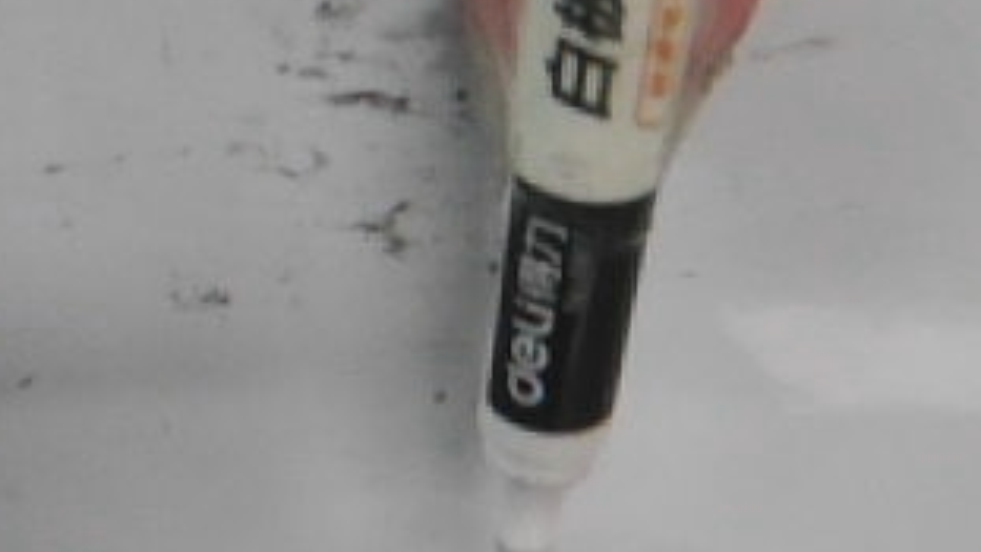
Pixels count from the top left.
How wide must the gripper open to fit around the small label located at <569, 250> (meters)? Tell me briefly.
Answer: Measured across, the small label located at <569, 250> comes to 0.013m.
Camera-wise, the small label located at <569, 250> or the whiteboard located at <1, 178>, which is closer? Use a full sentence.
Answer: Of the small label located at <569, 250> and the whiteboard located at <1, 178>, nearest the camera position is the small label.
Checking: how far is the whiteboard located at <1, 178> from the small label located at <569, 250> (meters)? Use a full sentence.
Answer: The straight-line distance between the whiteboard located at <1, 178> and the small label located at <569, 250> is 0.069m.
